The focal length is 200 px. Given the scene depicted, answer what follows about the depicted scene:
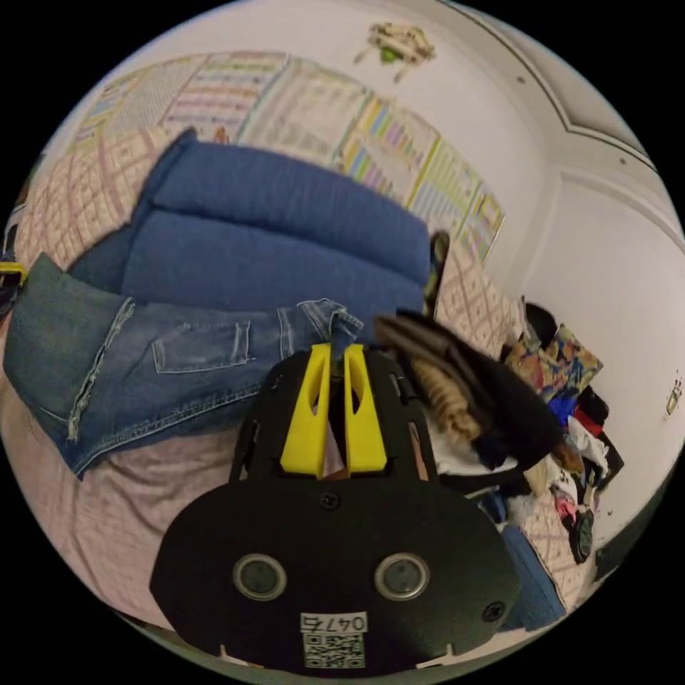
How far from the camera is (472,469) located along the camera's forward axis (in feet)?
0.81

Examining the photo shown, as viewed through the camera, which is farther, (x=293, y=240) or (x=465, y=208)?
(x=465, y=208)

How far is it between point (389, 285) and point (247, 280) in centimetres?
55.8

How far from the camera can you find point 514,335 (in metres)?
1.49

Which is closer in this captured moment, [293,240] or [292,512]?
[292,512]

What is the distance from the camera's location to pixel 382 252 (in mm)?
771

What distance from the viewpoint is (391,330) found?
1.129 feet

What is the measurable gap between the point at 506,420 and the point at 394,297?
0.69m

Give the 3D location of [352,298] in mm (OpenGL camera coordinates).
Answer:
(26, 172, -702)

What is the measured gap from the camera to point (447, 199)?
1.13 meters

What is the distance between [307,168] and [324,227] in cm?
24.5

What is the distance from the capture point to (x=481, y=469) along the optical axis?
0.821ft

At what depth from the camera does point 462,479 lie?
0.25 metres

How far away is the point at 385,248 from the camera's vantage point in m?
0.77

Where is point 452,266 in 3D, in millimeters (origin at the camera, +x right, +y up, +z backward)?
(572, 431, -942)

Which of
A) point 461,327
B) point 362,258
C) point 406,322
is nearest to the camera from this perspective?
point 406,322

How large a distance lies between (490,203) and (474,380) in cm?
189.2

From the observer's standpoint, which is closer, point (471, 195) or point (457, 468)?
point (457, 468)

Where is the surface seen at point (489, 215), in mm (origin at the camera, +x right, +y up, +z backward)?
(1268, 1154, -1260)

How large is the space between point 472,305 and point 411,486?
130.1 centimetres

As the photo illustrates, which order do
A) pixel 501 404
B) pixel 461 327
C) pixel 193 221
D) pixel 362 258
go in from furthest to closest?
pixel 461 327 > pixel 362 258 > pixel 193 221 > pixel 501 404

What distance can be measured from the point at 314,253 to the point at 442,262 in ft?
2.32

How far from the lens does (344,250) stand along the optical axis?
70.9 cm
